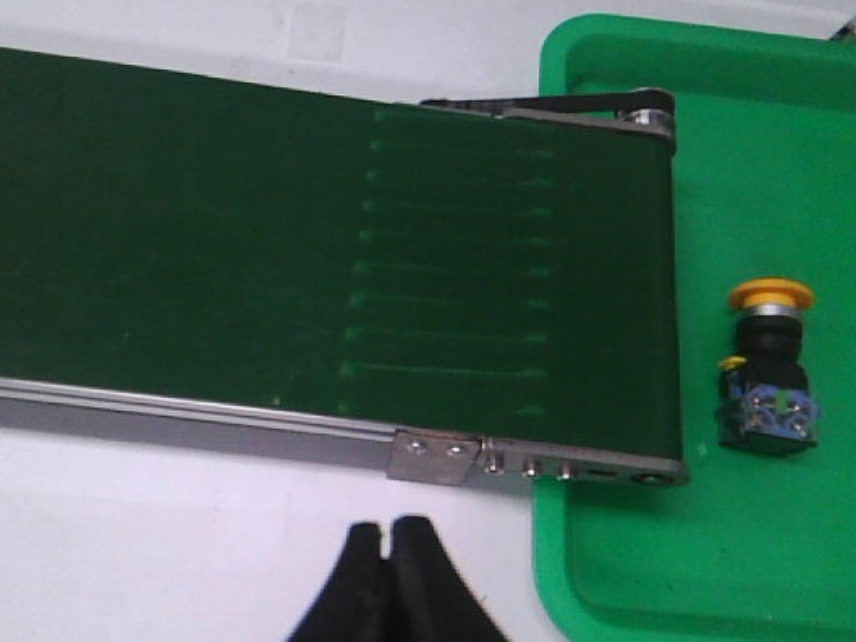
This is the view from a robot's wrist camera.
sideways move to the green tray at <767, 570>: 16 cm right
the green tray at <767, 570> depth estimate: 36 cm
